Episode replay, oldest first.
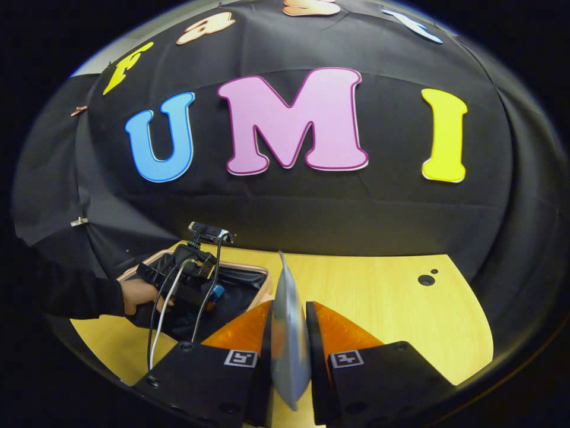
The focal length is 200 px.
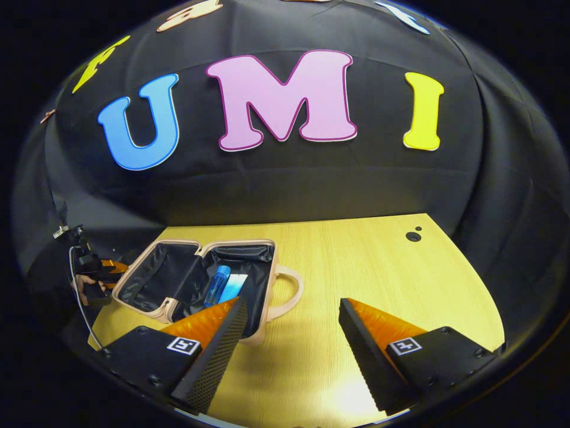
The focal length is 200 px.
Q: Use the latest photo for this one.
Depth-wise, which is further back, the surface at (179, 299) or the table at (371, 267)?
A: the table at (371, 267)
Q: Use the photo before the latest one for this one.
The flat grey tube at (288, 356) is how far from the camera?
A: 0.065 m
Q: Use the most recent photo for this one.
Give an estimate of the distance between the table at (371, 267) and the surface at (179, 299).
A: 0.502 m
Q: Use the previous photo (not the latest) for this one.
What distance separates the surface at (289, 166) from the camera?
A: 0.458 m
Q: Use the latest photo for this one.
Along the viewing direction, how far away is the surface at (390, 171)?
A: 0.517 m
